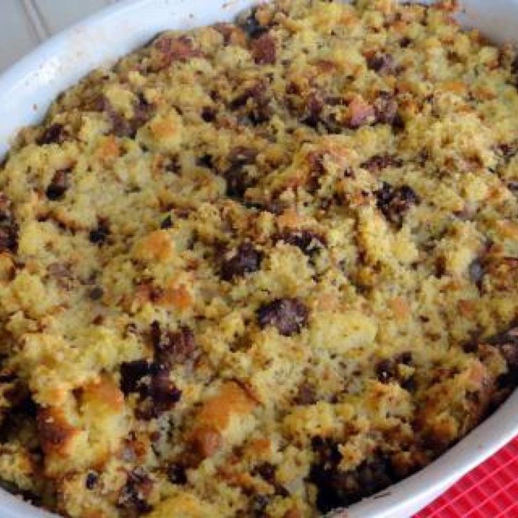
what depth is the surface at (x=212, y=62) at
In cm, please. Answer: It's roughly 87 centimeters from the lens.
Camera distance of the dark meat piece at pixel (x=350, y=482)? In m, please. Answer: 0.66 meters or so.
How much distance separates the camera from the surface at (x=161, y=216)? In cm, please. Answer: It's roughly 78 centimeters from the lens.
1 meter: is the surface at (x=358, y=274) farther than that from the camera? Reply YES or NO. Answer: NO.
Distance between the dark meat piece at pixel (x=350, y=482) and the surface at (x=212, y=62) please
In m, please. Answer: My estimate is 0.30 meters.
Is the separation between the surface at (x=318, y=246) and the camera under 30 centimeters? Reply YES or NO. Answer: NO.
